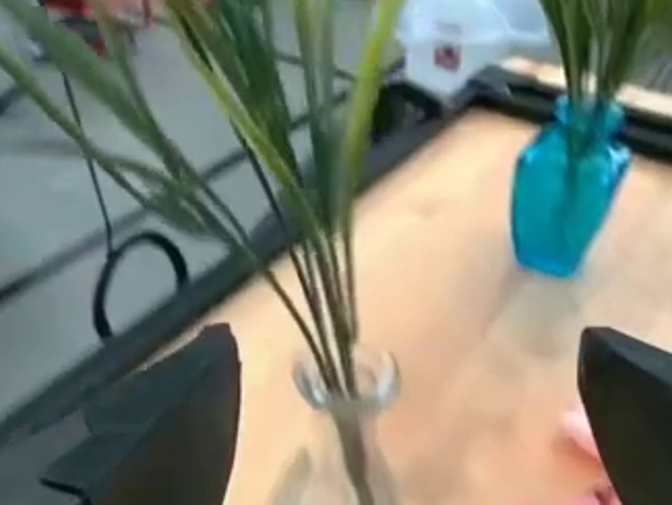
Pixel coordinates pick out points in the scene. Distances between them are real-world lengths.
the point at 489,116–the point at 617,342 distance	65.2 centimeters
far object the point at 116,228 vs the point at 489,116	the point at 116,228
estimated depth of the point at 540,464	36.1 centimeters
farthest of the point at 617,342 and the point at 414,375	the point at 414,375
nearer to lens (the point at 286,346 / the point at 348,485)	the point at 348,485
